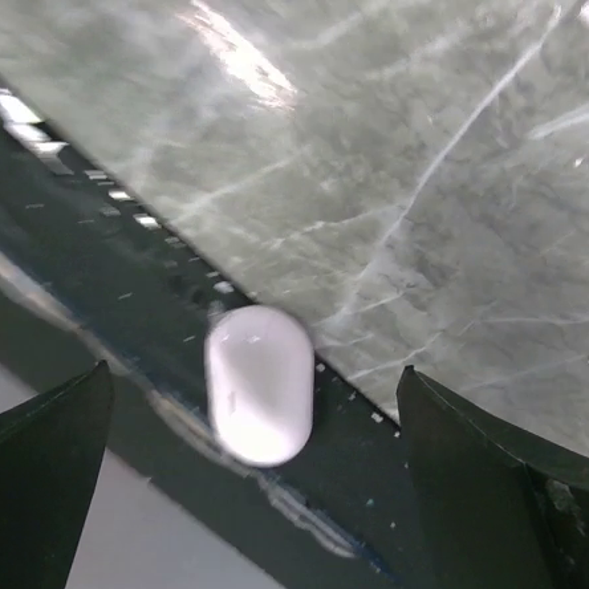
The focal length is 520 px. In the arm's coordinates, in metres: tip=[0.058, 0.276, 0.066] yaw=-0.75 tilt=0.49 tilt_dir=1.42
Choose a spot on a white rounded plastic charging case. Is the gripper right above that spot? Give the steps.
White rounded plastic charging case: pixel (258, 350)
Where the gripper would land: (302, 300)
Error right in the image: about -0.013 m
Error up in the image: about -0.014 m
Image right, in the arm's axes = (cos(yaw), sin(yaw)) = (cos(-0.75), sin(-0.75)) = (0.732, -0.682)
Image up, in the arm's axes = (-sin(yaw), cos(yaw)) = (0.682, 0.732)
Move = error right * image right + error up * image up = -0.013 * (0.732, -0.682) + (-0.014) * (0.682, 0.732) = (-0.019, -0.001) m
New position = tip + move = (0.058, 0.276) + (-0.019, -0.001) = (0.039, 0.275) m
Length of the move = sqrt((-0.019)^2 + (-0.001)^2) = 0.019 m
Lined up (within 0.02 m)? 0.019 < 0.02, so yes
